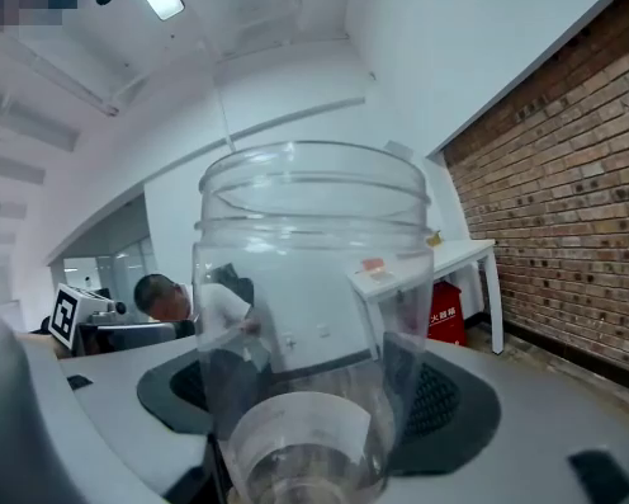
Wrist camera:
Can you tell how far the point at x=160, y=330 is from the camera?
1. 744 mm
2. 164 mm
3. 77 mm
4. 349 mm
2

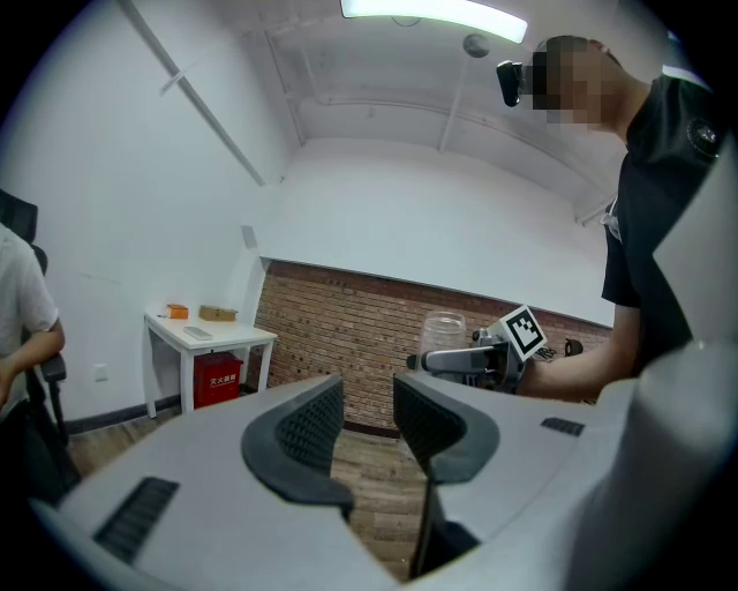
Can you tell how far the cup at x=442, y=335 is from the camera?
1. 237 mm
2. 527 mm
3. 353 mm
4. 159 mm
1

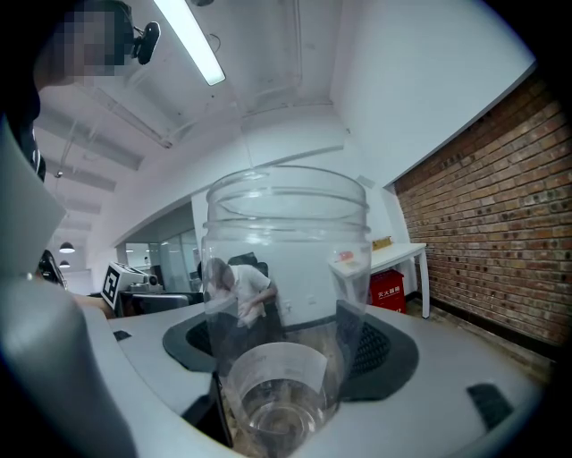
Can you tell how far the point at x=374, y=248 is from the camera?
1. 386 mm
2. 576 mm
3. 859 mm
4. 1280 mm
4

